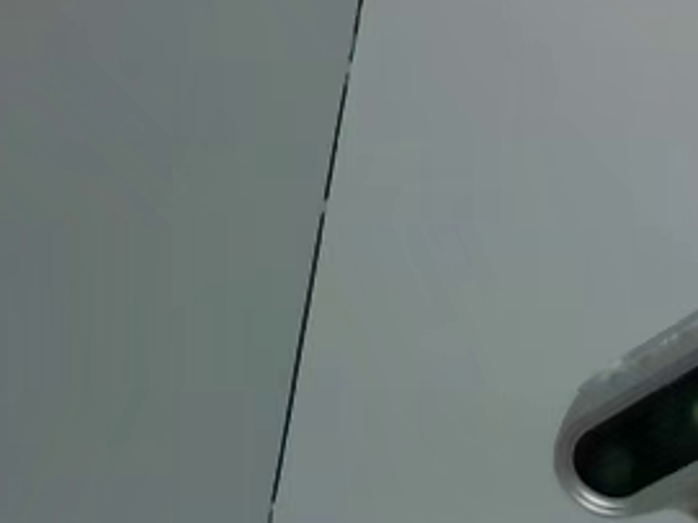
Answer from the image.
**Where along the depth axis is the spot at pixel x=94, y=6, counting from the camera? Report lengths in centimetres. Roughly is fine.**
about 62 cm

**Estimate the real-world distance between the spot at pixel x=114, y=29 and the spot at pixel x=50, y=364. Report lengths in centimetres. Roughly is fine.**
about 14 cm

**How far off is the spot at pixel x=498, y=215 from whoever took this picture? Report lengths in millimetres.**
about 868 mm

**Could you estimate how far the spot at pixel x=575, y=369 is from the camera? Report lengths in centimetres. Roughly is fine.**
about 85 cm

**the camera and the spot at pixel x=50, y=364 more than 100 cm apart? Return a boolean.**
false

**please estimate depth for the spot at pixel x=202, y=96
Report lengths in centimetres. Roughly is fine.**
about 72 cm

